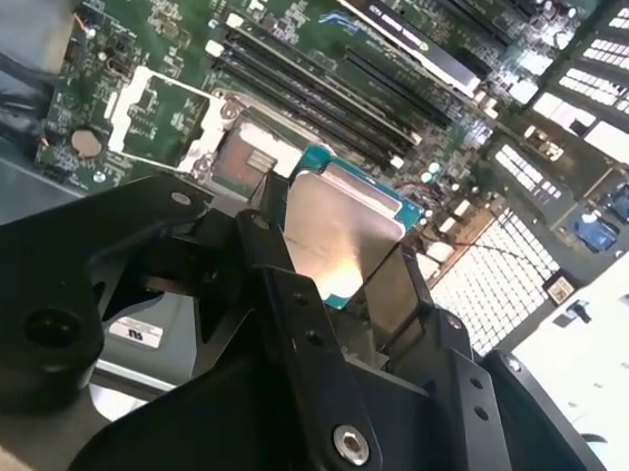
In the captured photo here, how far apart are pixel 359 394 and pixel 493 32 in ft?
0.950

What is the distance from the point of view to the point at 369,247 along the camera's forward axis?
14.6cm

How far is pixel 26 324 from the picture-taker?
61mm

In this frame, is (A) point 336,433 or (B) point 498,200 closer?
(A) point 336,433

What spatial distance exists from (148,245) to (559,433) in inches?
3.71

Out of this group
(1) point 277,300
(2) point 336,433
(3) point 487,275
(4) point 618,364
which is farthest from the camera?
(4) point 618,364

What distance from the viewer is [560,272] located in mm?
233

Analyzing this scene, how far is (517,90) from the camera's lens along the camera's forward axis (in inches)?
12.19

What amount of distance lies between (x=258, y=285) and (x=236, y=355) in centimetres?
1.4

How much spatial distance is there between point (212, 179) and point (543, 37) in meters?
0.251

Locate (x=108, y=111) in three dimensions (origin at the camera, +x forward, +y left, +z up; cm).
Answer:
(27.4, 12.7, 7.6)

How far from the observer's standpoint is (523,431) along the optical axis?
0.096m

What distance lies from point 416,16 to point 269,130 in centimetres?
12.2

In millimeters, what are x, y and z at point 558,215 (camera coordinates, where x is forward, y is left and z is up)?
(243, -136, 11)

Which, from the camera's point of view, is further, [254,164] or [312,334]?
[254,164]

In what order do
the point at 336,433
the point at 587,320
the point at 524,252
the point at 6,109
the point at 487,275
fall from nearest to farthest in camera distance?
the point at 336,433 → the point at 587,320 → the point at 524,252 → the point at 487,275 → the point at 6,109

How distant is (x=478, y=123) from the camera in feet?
1.049

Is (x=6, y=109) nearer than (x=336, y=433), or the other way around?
(x=336, y=433)

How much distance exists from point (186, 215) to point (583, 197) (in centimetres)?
22.0

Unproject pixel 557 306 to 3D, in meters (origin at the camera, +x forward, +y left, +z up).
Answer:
(0.223, -0.126, -0.037)

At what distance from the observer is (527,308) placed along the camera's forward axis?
0.841 ft

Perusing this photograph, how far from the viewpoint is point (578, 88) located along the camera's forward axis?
0.275m

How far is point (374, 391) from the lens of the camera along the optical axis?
0.081 metres
